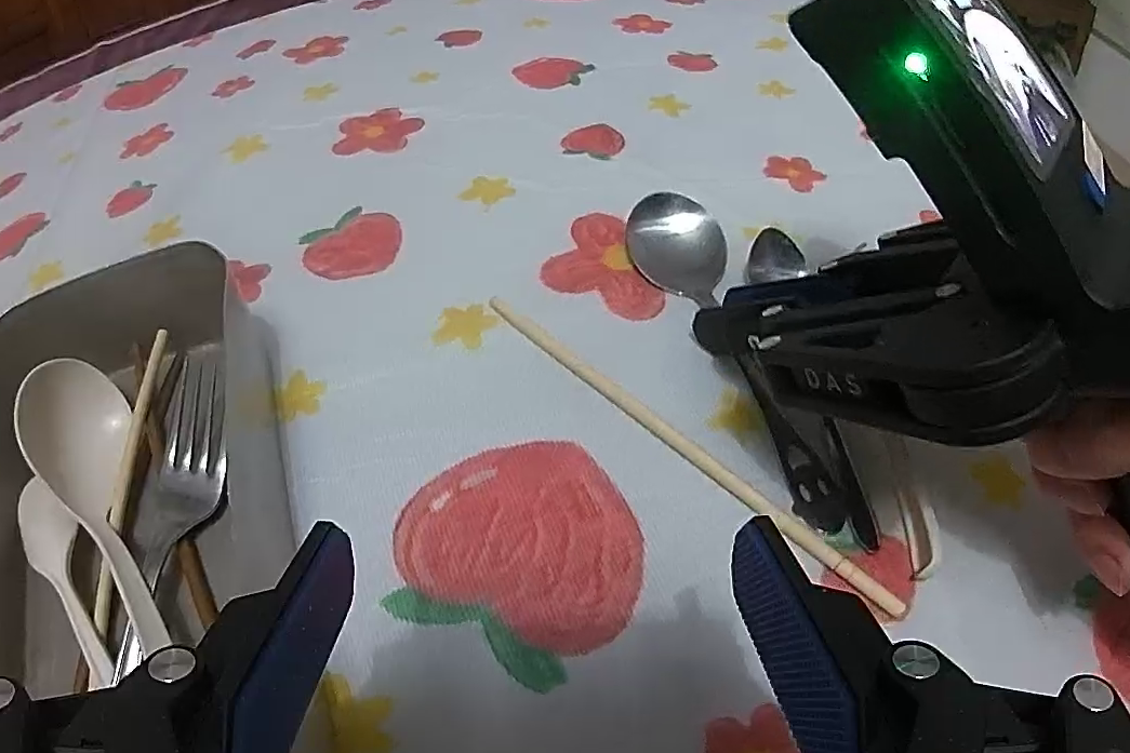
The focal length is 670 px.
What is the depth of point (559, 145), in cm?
35.2
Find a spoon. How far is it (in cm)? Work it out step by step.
Pixel: (677, 246)
Edge pixels: (625, 224), (725, 264)
Apparent size = √((725 - 625)² + (264 - 224)²) = 108 px
Real size ≈ 4.6 cm
Distance from the camera = focal length × real size / apparent size = 670 × 4.6 / 108 = 28.5 cm
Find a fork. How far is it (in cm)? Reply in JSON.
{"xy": [188, 431], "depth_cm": 22.4}
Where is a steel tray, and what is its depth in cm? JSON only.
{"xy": [97, 328], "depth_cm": 23.1}
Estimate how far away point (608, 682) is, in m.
0.174
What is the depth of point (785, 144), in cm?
35.3
